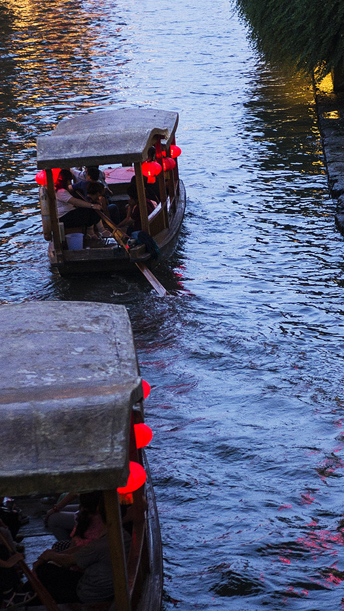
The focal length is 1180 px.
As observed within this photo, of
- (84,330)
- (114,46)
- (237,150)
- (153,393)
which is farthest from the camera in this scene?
(114,46)

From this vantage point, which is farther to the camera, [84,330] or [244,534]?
[244,534]

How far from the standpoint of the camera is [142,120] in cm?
1643

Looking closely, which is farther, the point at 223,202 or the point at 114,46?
the point at 114,46

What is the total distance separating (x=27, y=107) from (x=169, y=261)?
524 inches

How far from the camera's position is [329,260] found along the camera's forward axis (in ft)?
52.9

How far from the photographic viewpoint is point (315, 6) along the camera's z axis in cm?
2381

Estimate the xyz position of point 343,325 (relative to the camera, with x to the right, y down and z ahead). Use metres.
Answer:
(2.01, 0.24, 13.79)

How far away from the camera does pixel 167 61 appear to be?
3413cm

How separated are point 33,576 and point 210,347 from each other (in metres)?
6.14

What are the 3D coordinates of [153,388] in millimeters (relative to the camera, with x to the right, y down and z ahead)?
(-197, 879, 12450)

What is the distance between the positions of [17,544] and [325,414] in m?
4.12

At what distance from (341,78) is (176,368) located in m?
13.7

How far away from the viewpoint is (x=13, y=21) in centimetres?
4387

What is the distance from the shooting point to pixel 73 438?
21.8ft

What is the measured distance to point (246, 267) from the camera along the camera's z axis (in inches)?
639

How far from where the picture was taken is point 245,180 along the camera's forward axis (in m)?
20.7

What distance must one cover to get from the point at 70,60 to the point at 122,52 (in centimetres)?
181

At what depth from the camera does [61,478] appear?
6552mm

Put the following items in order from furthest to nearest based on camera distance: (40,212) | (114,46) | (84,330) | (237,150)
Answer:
(114,46)
(237,150)
(40,212)
(84,330)

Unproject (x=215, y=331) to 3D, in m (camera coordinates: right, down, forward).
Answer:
(0.52, 0.31, 14.02)

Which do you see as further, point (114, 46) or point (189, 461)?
point (114, 46)

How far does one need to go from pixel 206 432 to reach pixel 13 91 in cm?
2101
